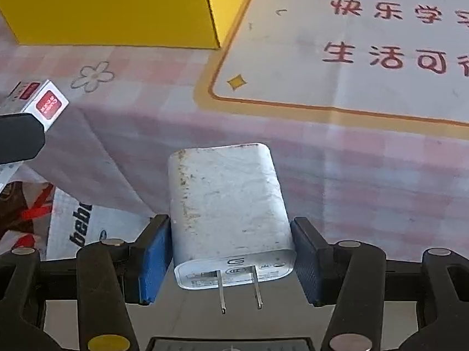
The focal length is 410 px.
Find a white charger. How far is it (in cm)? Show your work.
Position in the image: (228, 208)
Endpoints: (172, 233), (289, 223)
Size in pixels = √((289 - 172)² + (233 - 223)²) = 117 px
Actual size ≈ 3.7 cm
Depth = focal length × actual size / size in pixels = 410 × 3.7 / 117 = 13.0 cm
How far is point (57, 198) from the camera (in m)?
0.89
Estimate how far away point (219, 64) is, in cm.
32.0
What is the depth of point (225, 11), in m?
0.33
